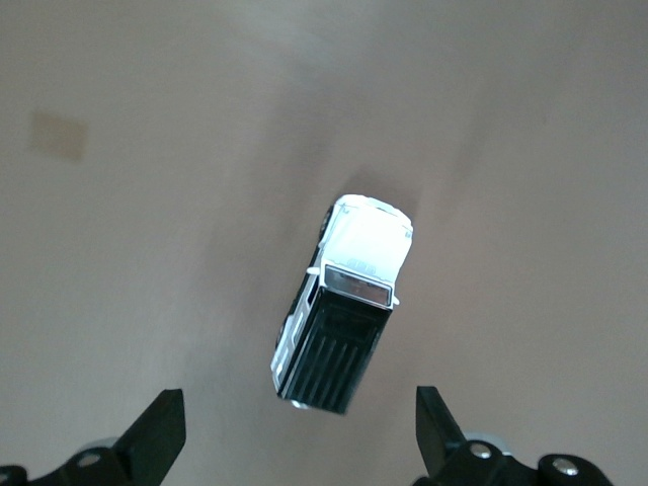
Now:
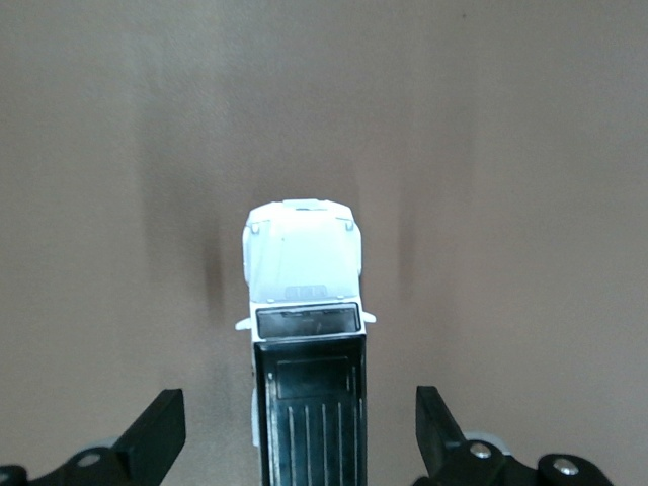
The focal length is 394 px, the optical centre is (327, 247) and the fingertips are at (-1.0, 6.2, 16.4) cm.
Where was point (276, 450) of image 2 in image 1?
[304, 358]
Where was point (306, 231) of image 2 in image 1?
[379, 225]
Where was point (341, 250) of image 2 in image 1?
[395, 247]
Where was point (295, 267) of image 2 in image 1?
[362, 247]
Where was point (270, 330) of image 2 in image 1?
[331, 281]
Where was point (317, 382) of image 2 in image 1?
[349, 327]
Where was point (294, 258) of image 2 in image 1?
[364, 240]
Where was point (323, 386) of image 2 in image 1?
[352, 332]
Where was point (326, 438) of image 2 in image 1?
[338, 366]
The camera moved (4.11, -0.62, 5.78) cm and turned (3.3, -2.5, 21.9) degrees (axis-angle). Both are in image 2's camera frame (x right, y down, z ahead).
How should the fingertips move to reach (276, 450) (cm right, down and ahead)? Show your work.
Match in image 1: (304, 358)
Lens distortion: small
Corrected for the turn = (304, 358) rotated by (-3.3, 2.5, -21.9) degrees = (369, 380)
Disparity in x = 369 − 276 = 93 px
Pixels from centre = 369 − 327 = 42 px
Depth = (focal length × move right − pixels from centre × move ahead) ÷ disparity = (394 × 4.11 − 42 × 5.78) ÷ 93 = (1619.34 − 242.76) ÷ 93 = 1376.58 ÷ 93 = 14.8 cm
Right of the camera = (x − centre x) × depth ÷ focal length = (276 − 327) × 14.8 ÷ 394 = -1.9 cm
Down from the camera = (y − centre y) × depth ÷ focal length = (450 − 247) × 14.8 ÷ 394 = 7.6 cm
Offset = (right, down, depth) − fingertips = (-1.9, 7.6, 14.8) − (-1.0, 6.2, 16.4) = (-0.9, 1.4, -1.6) cm
Would the fingertips close on that exact spot? maybe
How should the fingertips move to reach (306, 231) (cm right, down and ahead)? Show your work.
Match in image 1: (379, 225)
Lens distortion: small
Corrected for the turn = (379, 225) rotated by (-3.3, 2.5, -21.9) degrees = (388, 226)
Disparity in x = 388 − 306 = 82 px
Pixels from centre = 388 − 327 = 61 px
Depth = (focal length × move right − pixels from centre × move ahead) ÷ disparity = (394 × 4.11 − 61 × 5.78) ÷ 82 = (1619.34 − 352.58) ÷ 82 = 1266.76 ÷ 82 = 15.4 cm
Right of the camera = (x − centre x) × depth ÷ focal length = (306 − 327) × 15.4 ÷ 394 = -0.8 cm
Down from the camera = (y − centre y) × depth ÷ focal length = (231 − 247) × 15.4 ÷ 394 = -0.6 cm
Offset = (right, down, depth) − fingertips = (-0.8, -0.6, 15.4) − (-1.0, 6.2, 16.4) = (0.2, -6.8, -1.0) cm
Would the fingertips close on that exact spot? no
